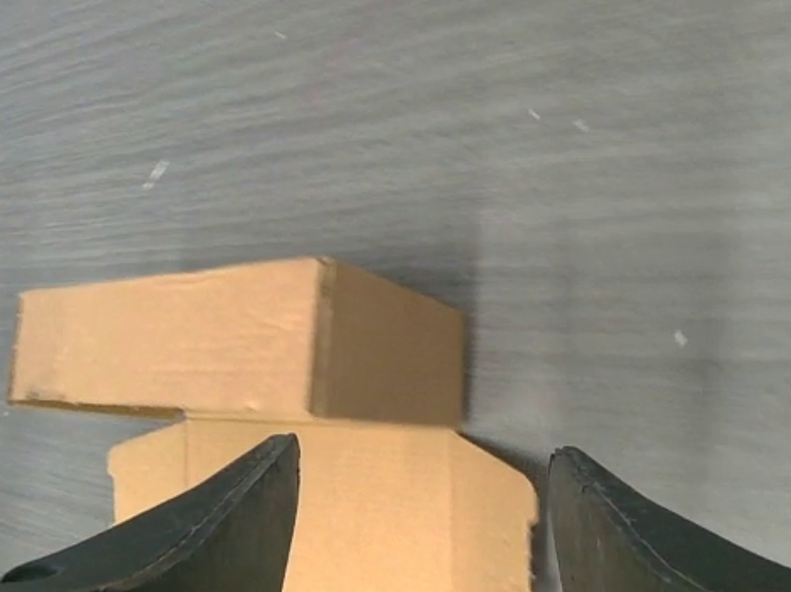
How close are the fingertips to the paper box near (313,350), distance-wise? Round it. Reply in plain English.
The Euclidean distance from the gripper fingertips to the paper box near (313,350) is 0.07 meters.
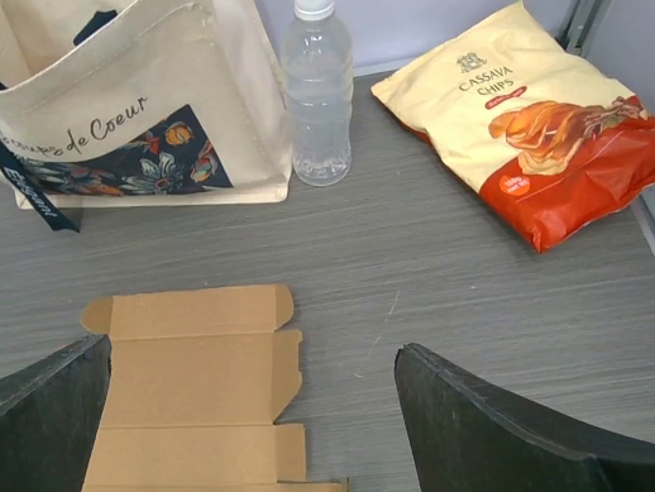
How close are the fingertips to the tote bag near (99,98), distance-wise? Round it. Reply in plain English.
The Euclidean distance from the gripper fingertips to the tote bag near (99,98) is 0.31 meters.
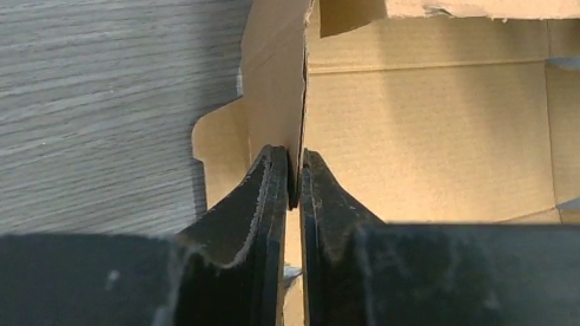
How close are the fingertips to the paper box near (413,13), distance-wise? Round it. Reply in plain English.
The Euclidean distance from the gripper fingertips to the paper box near (413,13) is 0.06 meters.
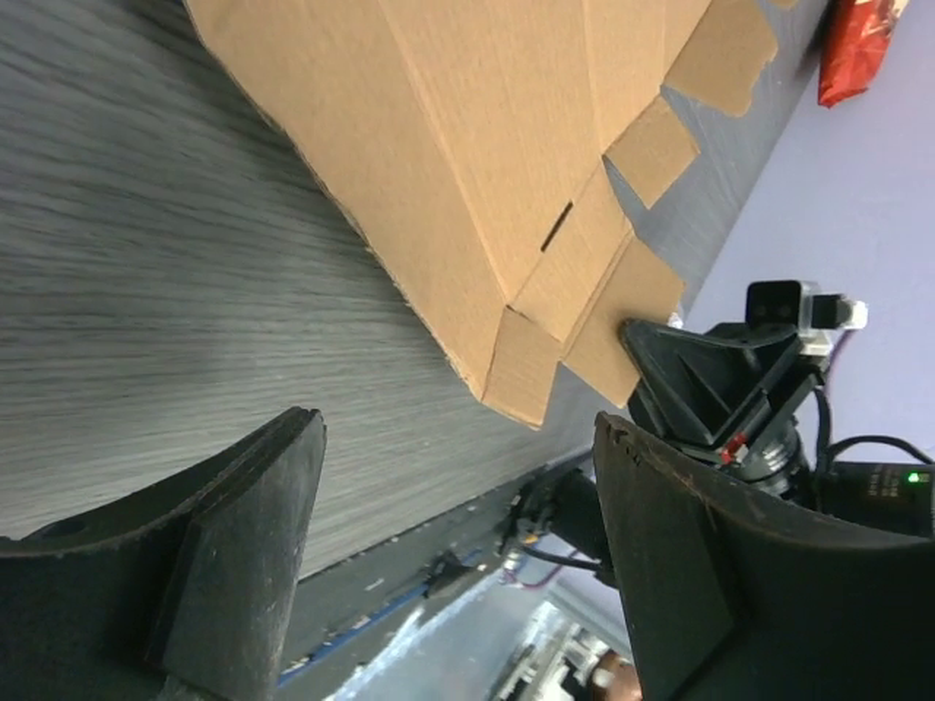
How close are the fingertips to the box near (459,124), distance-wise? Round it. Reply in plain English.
The Euclidean distance from the gripper fingertips to the box near (459,124) is 0.10 meters.
